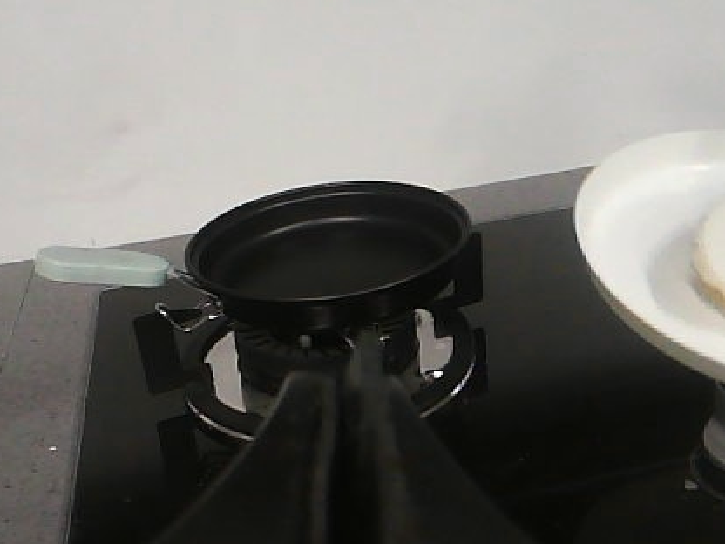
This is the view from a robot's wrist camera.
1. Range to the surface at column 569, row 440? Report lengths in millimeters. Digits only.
442
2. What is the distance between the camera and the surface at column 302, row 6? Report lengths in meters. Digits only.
0.698
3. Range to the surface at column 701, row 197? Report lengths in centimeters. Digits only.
45.2
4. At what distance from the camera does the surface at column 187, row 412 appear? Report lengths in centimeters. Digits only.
49.7
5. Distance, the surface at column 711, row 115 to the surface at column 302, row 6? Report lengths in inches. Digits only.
16.5
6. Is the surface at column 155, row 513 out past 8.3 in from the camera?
yes
